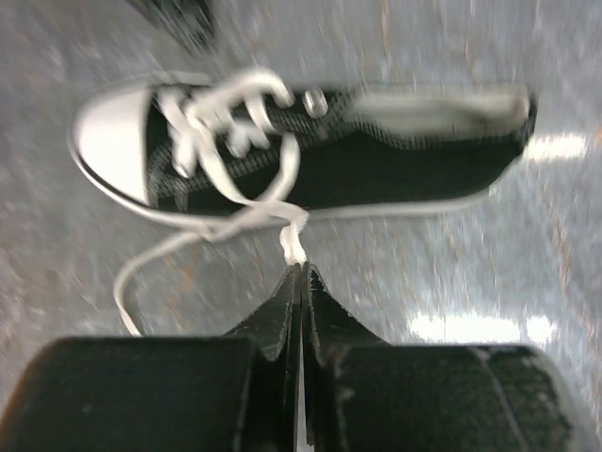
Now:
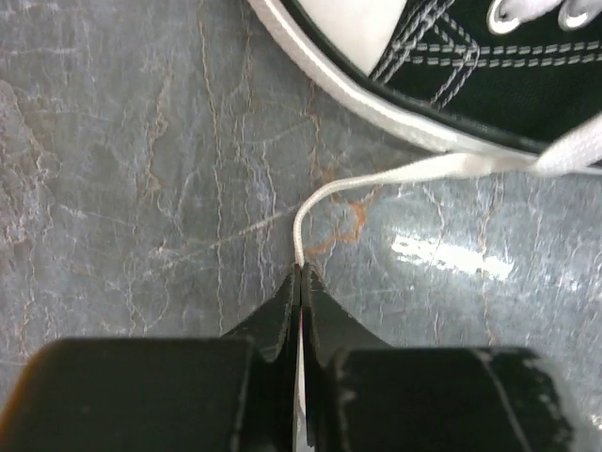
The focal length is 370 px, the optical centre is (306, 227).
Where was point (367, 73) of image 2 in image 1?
[148, 204]
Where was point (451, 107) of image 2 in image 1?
[190, 210]
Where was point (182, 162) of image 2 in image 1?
[93, 269]
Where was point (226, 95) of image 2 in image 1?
[110, 228]
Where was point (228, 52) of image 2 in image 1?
[108, 207]
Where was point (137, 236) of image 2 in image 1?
[73, 318]
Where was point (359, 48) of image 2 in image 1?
[139, 195]
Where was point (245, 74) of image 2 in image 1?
[118, 216]
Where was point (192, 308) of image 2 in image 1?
hidden
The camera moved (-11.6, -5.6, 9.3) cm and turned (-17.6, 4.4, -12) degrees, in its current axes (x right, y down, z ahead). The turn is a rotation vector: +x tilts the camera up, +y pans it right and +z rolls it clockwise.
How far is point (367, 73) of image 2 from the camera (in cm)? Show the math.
Same point in image 1: (148, 204)
Lens distortion: small
With the camera's turn undone = (148, 204) rotated by (17.6, -4.4, 12) degrees = (120, 40)
Shift in x = 120 - 367 = -247 px
Pixels from centre = 120 - 306 = -186 px
Depth = (focal length · move right - pixels from centre · move ahead) / shift = (370 · (-11.6) - (-186) · 9.3) / (-247) = (-4292 - (-1729.8)) / (-247) = -2562.2 / (-247) = 10.4 cm
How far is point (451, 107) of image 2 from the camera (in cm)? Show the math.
Same point in image 1: (190, 210)
Lens distortion: small
With the camera's turn undone = (190, 210) rotated by (17.6, -4.4, 12) degrees = (167, 59)
Shift in x = 167 - 451 = -284 px
Pixels from centre = 167 - 306 = -139 px
Depth = (focal length · move right - pixels from centre · move ahead) / shift = (370 · (-11.6) - (-139) · 9.3) / (-284) = (-4292 - (-1292.7)) / (-284) = -2999.3 / (-284) = 10.6 cm
